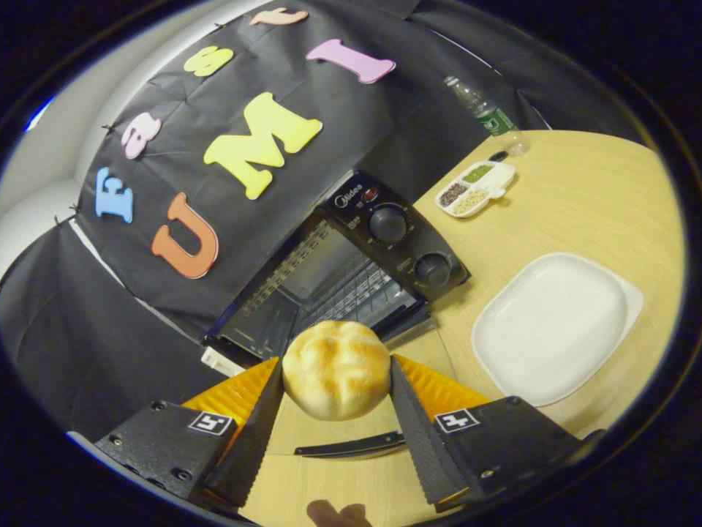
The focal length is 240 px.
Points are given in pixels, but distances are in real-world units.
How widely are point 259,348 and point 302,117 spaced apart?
73.2 centimetres

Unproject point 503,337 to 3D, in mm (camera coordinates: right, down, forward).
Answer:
(156, 83, 188)

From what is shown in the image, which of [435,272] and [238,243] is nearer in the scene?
[435,272]

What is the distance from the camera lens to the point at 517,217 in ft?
0.912

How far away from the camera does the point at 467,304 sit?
262 mm

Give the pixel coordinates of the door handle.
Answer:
(349, 445)

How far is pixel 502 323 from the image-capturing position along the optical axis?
200 millimetres

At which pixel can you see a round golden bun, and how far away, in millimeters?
(336, 368), 118 millimeters

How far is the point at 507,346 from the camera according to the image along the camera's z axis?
17.8 cm

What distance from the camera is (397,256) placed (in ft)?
0.835

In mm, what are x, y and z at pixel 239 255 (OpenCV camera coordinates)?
(-404, -34, 781)

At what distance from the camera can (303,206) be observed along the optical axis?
716mm

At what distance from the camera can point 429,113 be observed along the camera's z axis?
1.869ft

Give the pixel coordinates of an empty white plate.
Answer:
(550,326)

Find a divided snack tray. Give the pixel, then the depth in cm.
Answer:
(474,189), 39.5 cm

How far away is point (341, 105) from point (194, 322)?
46.72 inches

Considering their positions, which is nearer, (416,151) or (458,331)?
(458,331)

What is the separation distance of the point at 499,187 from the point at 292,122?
0.630m

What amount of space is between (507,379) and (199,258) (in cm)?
97.7

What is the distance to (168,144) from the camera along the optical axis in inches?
23.01

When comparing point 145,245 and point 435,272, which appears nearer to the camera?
point 435,272

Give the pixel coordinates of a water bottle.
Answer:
[481,110]
